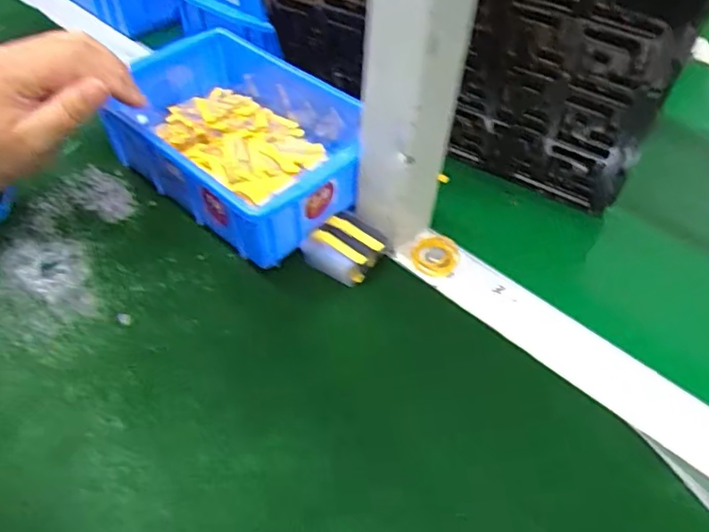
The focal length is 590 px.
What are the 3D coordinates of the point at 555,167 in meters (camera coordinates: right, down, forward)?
(0.153, -0.075, 0.452)

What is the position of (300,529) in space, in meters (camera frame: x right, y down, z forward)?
(-0.028, 0.134, 0.302)

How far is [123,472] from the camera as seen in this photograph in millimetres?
314

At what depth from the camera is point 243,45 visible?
0.487m

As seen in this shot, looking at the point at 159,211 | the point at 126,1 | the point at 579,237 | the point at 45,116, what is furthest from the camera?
the point at 126,1

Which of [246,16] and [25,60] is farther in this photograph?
[246,16]

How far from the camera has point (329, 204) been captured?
0.420 metres

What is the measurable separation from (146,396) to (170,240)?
125 mm

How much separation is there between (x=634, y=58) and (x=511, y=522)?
0.259 metres

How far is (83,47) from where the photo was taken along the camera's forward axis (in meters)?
0.347

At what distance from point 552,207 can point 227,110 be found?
0.278 m

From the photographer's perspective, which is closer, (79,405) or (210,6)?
(79,405)

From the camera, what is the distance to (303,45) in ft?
1.638

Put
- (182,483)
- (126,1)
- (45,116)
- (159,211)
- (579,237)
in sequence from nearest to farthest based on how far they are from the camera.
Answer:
1. (182,483)
2. (45,116)
3. (159,211)
4. (579,237)
5. (126,1)

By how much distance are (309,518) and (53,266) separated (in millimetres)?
244

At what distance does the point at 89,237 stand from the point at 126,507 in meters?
0.204

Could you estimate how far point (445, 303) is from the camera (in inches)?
15.55

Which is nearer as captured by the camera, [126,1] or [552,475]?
[552,475]

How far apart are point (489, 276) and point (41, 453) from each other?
0.965ft

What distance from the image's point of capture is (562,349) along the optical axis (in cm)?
38.3

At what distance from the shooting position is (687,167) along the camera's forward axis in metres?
0.497

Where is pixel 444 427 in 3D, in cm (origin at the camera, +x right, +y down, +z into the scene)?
(5.1, 9.2, 33.9)

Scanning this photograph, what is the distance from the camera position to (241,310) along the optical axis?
38.5 centimetres
